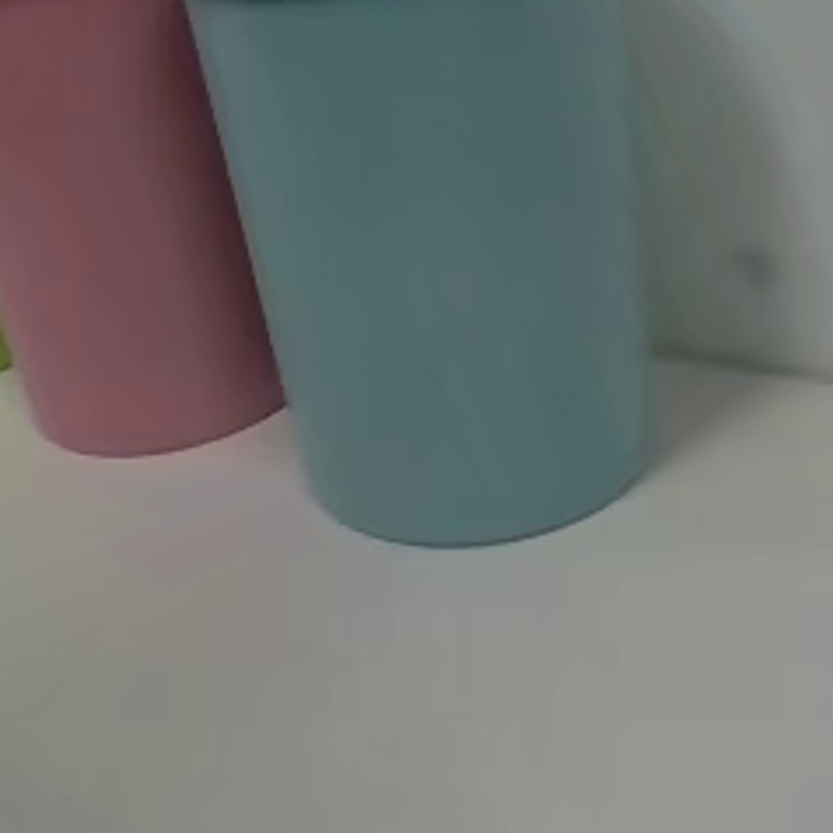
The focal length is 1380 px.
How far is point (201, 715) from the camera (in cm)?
46.6
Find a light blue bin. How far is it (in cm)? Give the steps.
Location: (425, 208)
Edge pixels: (248, 241), (637, 192)
Size in the image = √((637 - 248)² + (241 - 192)²) = 392 px
Actual size ≈ 14.3 cm
Distance from the camera = focal length × actual size / size in the image = 1380 × 14.3 / 392 = 50.3 cm
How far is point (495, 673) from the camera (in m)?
0.458
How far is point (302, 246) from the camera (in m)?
0.489
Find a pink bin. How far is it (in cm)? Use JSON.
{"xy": [96, 173], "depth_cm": 56.9}
